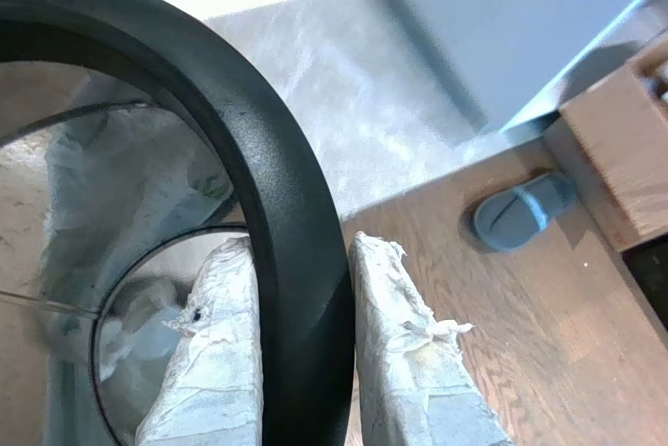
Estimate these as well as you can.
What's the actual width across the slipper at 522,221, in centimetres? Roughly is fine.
About 10 cm

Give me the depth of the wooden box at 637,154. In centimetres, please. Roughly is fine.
About 92 cm

